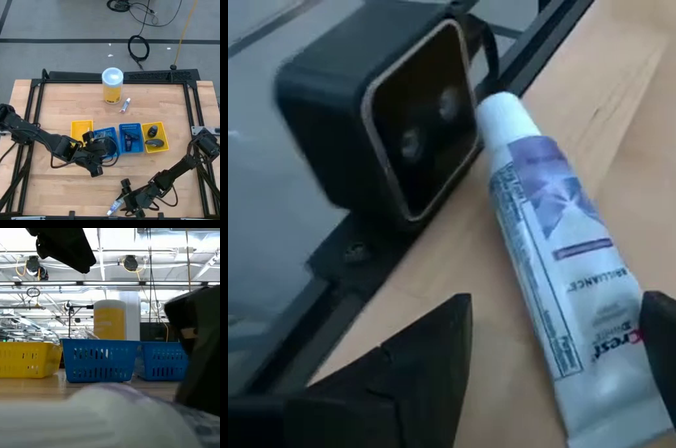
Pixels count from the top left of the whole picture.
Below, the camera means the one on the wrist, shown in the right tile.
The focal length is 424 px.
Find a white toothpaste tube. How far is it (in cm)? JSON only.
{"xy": [555, 276], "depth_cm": 9.8}
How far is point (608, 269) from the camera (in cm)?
10.1
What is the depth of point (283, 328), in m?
0.106
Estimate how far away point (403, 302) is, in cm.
11.1
